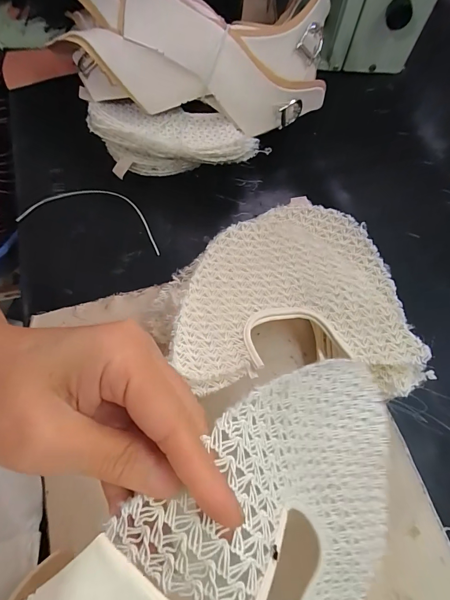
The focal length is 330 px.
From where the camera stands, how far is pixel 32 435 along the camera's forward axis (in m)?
0.113

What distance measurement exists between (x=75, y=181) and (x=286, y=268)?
282 millimetres

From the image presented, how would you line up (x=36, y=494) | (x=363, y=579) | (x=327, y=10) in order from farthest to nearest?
(x=327, y=10), (x=36, y=494), (x=363, y=579)

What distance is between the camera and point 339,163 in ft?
1.458

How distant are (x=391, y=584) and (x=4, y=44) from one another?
792 millimetres

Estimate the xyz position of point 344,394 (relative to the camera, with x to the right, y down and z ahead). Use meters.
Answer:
(0.076, 0.060, 0.212)

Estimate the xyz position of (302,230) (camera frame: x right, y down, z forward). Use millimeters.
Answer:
(77, -68, 328)

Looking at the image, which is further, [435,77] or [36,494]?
[435,77]

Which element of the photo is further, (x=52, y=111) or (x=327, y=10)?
(x=52, y=111)

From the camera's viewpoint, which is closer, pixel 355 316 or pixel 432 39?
pixel 355 316

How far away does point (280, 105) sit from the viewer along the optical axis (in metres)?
0.380

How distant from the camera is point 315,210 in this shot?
0.335 m

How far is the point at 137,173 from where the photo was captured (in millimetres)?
394

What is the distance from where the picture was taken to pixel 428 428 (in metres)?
0.319

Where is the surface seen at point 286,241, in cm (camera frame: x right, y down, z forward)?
(6.0, -5.6, 32.2)

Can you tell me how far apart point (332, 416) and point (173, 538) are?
11.8 centimetres

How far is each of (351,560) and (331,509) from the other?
0.035 meters

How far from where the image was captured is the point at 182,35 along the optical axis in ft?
1.139

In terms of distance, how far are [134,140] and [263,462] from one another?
344mm

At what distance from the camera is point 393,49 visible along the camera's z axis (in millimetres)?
474

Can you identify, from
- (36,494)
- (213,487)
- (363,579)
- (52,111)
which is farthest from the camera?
(52,111)

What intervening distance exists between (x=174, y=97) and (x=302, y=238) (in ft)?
0.704

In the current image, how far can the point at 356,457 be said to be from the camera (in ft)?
0.718
